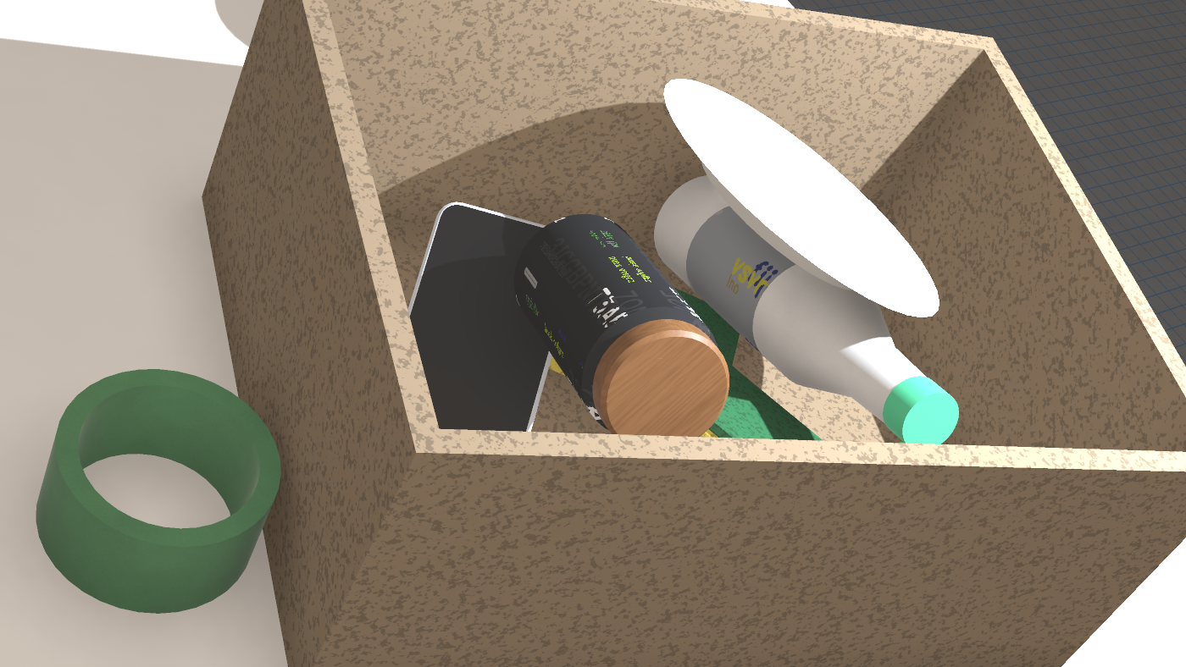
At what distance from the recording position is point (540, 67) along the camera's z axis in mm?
950

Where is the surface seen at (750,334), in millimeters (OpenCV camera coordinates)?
(79, 1, 951)

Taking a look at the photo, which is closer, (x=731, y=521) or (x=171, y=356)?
(x=731, y=521)

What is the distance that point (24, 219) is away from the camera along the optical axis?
91.8cm

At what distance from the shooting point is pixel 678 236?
101.2cm

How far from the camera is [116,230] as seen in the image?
36.82 inches

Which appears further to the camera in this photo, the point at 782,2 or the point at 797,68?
the point at 782,2

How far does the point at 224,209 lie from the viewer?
0.931m

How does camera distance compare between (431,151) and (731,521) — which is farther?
(431,151)

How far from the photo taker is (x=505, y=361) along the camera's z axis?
89.3 centimetres

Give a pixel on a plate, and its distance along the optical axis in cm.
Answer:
[799,200], 95.8 cm

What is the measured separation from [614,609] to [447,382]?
5.92 inches

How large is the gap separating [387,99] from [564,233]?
13.9cm

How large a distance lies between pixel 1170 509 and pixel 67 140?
0.570 m

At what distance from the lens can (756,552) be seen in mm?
794

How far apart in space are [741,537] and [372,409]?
0.167 m

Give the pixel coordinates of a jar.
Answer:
(620, 330)

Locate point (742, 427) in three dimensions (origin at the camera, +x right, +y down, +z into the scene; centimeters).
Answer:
(7.1, 4.5, 90.0)

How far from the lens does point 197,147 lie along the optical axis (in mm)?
997
